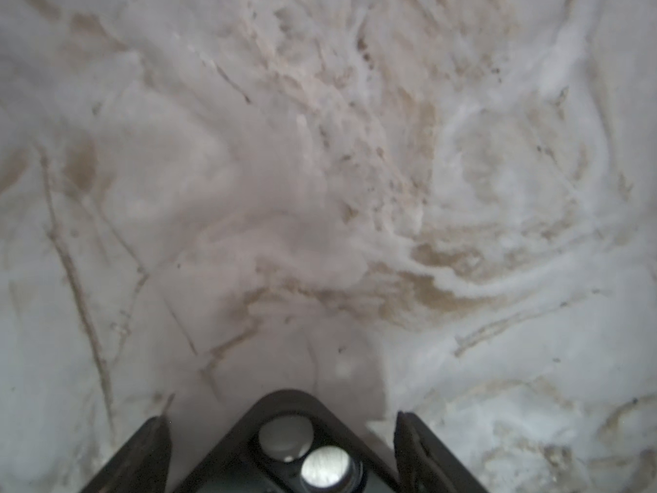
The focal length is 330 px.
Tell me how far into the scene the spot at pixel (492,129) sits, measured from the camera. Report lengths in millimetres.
111 millimetres
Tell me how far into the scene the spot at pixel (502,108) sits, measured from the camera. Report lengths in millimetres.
111 millimetres
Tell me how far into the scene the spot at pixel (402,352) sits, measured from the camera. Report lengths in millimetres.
108 millimetres
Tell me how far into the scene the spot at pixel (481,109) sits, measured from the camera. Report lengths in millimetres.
109 millimetres
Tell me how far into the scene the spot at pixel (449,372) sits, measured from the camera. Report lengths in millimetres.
112 millimetres
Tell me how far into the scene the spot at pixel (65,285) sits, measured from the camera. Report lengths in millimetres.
81 millimetres
